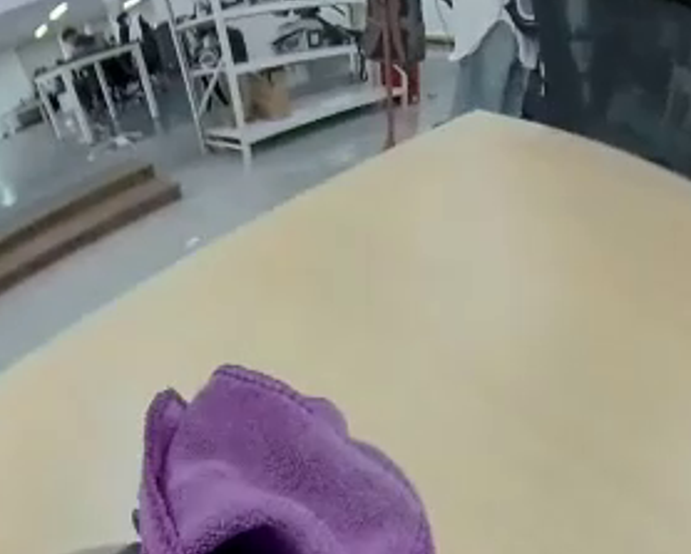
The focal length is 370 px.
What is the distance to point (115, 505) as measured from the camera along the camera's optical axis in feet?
0.414

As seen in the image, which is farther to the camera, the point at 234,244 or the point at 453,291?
the point at 234,244

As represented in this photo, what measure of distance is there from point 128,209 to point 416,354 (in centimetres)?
239.3

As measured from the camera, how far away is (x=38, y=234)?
6.368 ft

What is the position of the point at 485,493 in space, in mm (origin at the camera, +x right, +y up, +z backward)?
(65, -85, -153)

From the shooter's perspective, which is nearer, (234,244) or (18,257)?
(234,244)

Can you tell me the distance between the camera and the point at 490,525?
0.141 m

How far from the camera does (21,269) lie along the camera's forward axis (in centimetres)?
168.3

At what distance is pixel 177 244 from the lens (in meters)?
1.983

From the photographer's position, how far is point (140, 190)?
7.621ft

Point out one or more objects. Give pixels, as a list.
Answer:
- cloth [259,488]

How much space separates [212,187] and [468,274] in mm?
2467

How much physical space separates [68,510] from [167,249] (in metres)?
2.025

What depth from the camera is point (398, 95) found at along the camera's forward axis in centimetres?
383.2

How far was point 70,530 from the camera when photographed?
11.2 cm

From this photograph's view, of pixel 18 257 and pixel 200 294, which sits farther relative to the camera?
pixel 18 257

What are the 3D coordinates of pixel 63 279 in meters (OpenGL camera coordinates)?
(-1.519, 0.059, -1.716)

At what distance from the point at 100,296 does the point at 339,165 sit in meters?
1.823
